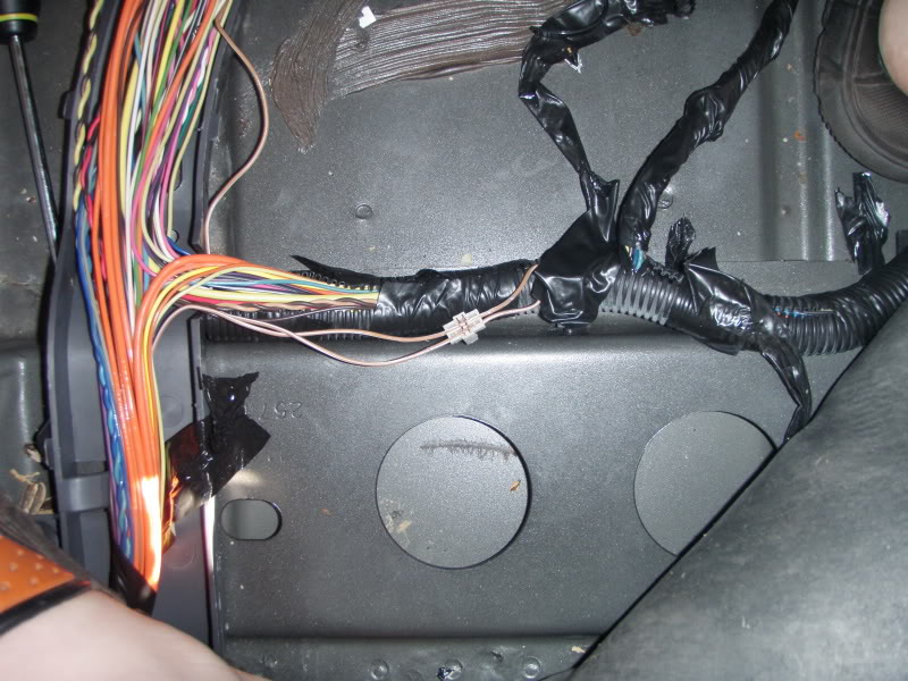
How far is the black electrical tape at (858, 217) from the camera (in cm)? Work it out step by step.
Endpoints: (853, 173), (880, 266)
Real span ≈ 3.9 cm
Apparent span = √((880 − 853)² + (266 − 173)²) = 97 px
Focal length ≈ 1000 px
Depth = focal length × real span ÷ apparent span = 1000 × 3.9 ÷ 97 = 40.2 cm
